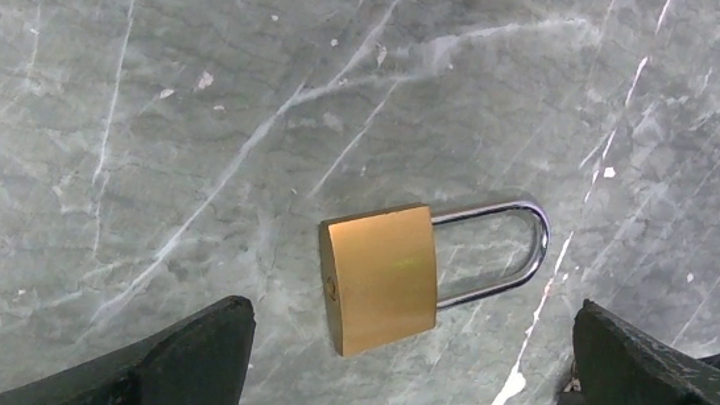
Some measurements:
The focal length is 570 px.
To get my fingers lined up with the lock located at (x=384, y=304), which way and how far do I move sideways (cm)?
Centering the tool tip on the lock located at (x=384, y=304) calls for a sideways translation of 1.5 centimeters to the left.
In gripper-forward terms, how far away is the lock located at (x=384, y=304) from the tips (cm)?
The along-axis distance from the fingertips to the lock located at (x=384, y=304) works out to 4.7 centimeters.
